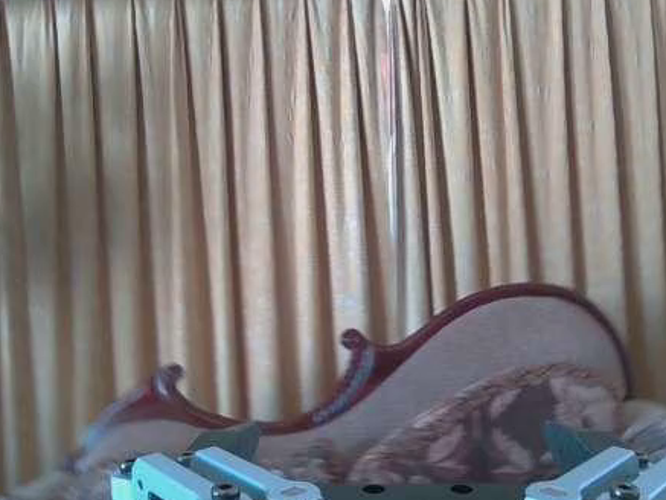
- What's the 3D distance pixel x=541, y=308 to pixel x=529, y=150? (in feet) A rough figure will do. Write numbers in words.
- Three feet.
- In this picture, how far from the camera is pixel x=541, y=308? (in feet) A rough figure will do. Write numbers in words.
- Six feet.
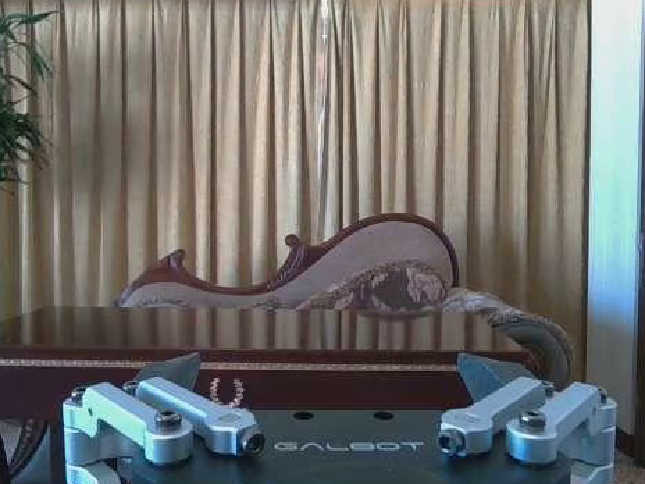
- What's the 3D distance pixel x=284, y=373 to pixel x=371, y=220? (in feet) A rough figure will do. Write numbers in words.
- Six feet.
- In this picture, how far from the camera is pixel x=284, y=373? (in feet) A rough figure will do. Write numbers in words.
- Four feet.
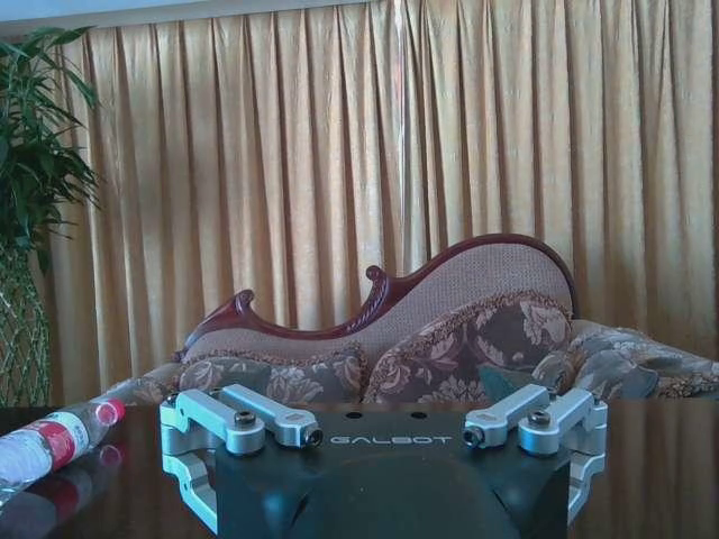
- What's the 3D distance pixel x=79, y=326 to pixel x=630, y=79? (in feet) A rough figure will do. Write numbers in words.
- Eleven feet.
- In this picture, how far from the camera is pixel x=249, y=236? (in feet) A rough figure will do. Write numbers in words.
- Eight feet.
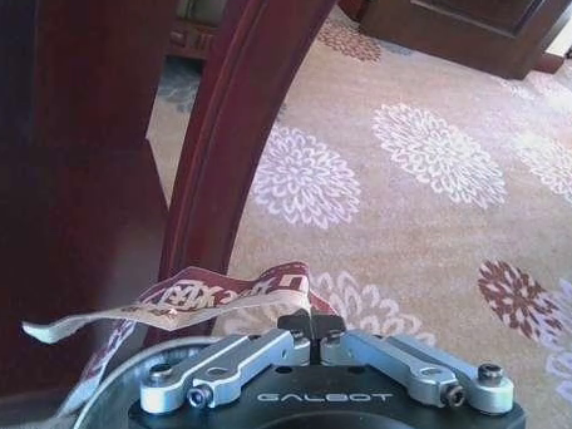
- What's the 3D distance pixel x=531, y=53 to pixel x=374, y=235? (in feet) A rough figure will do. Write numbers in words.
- Five feet.
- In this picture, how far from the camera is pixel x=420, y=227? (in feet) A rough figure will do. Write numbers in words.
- Four feet.
